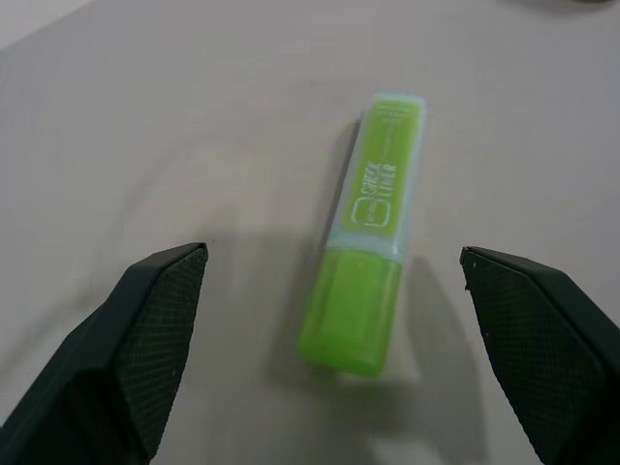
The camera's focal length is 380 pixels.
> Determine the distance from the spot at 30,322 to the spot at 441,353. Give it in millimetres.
approximately 131 millimetres
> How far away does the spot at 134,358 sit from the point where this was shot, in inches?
approximately 2.5 inches
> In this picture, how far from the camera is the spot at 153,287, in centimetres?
approximately 7.0 centimetres
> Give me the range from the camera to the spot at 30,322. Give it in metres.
approximately 0.126 metres
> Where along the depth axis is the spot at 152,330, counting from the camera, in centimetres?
approximately 6.9 centimetres
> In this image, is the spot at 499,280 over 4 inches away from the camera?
no
